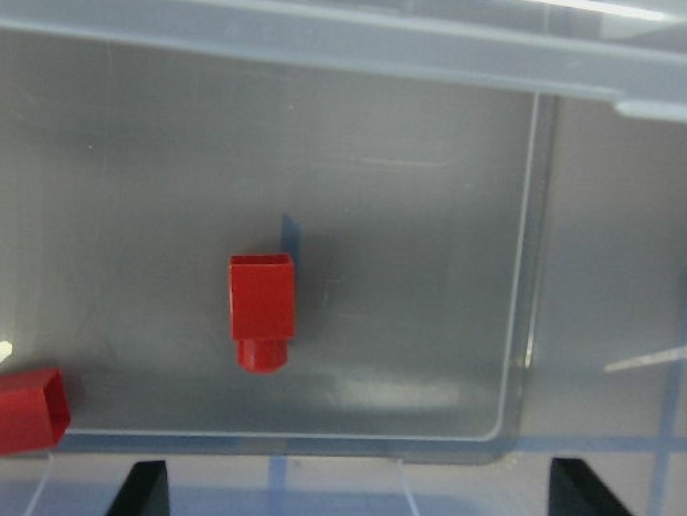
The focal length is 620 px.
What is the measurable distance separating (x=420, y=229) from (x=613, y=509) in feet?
0.754

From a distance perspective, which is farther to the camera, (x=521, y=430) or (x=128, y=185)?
(x=521, y=430)

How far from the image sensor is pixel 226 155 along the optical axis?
1.056ft

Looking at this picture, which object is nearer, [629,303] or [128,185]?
[128,185]

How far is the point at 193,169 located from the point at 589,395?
0.263 meters

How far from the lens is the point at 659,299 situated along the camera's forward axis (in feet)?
1.228

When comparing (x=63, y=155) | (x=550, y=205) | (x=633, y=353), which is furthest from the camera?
(x=633, y=353)

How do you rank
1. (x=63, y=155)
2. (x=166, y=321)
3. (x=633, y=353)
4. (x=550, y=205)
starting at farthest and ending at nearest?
(x=633, y=353) > (x=550, y=205) > (x=166, y=321) > (x=63, y=155)

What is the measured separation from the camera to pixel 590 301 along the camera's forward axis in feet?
1.205

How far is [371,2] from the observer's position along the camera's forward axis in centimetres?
31.8

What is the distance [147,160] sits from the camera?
1.037ft

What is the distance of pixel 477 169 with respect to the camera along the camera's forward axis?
34.4cm

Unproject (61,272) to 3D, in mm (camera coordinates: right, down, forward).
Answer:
(-146, 8, 318)

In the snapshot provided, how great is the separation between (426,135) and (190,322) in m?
0.162

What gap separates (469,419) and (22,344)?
0.819 ft

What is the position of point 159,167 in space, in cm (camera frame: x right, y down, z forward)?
(-9.5, -4.7, 31.7)

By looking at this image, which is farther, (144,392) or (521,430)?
(521,430)

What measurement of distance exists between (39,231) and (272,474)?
178 mm

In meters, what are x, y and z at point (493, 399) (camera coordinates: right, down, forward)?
(0.087, 0.082, 0.367)

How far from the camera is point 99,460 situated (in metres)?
0.334

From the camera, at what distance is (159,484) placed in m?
0.137

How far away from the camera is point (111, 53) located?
305mm
